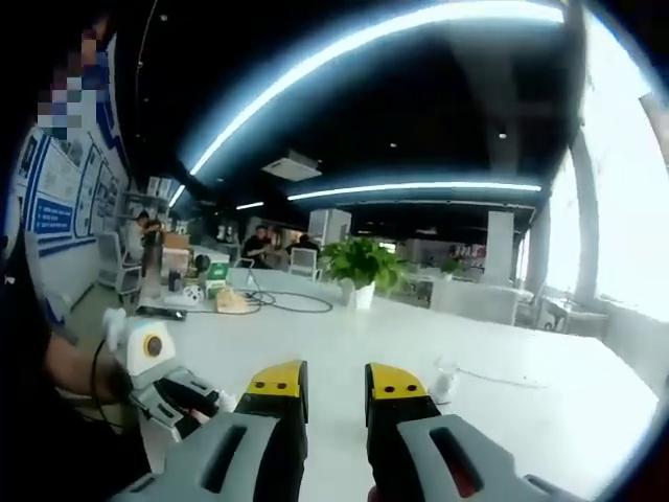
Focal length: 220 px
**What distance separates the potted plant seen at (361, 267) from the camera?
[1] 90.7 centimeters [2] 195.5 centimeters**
1

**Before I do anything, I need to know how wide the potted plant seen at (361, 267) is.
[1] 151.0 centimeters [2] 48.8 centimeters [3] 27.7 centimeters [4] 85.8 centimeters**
3

